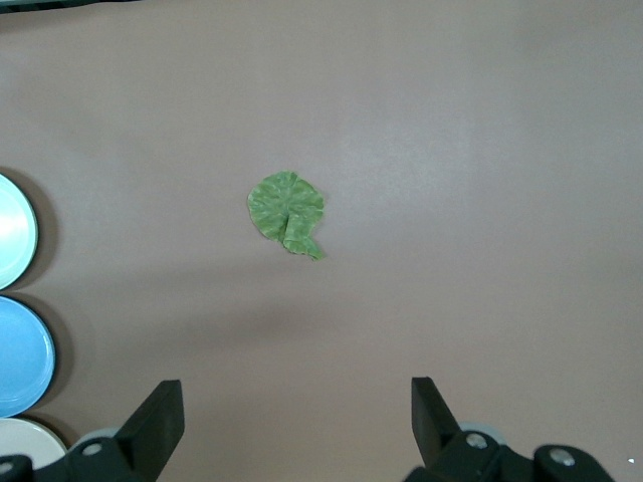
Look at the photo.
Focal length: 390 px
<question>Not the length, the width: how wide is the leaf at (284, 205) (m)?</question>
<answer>0.111</answer>
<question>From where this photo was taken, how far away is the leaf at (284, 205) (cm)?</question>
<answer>60.3</answer>
